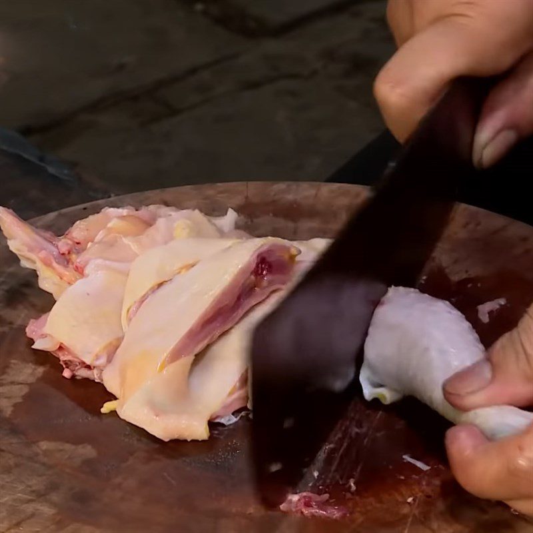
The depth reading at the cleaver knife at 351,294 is forty-eight centimetres.
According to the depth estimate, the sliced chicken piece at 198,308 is forty-nine centimetres from the camera.
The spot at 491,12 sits fifty-four centimetres from the camera.
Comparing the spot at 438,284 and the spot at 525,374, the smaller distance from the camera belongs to the spot at 525,374.
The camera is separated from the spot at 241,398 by forty-nine centimetres.
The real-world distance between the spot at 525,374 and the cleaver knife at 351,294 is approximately seven centimetres.
